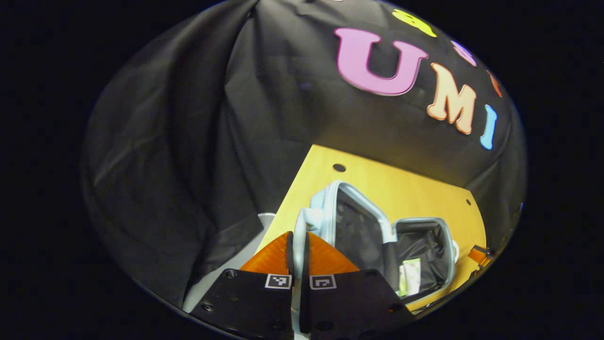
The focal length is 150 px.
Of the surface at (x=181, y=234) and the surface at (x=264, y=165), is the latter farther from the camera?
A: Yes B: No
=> A: Yes
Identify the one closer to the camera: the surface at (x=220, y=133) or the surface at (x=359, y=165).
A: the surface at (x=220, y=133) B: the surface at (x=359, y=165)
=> A: the surface at (x=220, y=133)
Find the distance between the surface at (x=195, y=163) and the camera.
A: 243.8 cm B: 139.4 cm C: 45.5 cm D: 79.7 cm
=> C: 45.5 cm
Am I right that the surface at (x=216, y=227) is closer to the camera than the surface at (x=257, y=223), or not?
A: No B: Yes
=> B: Yes
